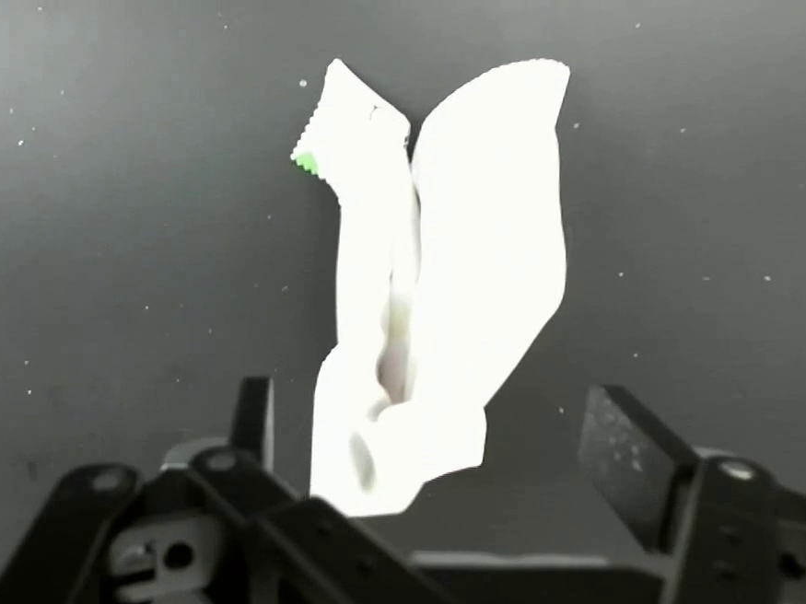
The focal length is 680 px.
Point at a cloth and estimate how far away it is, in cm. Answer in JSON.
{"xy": [489, 231], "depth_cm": 21.5}
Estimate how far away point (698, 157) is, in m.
0.241
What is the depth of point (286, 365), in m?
0.287
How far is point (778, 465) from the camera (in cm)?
26.3
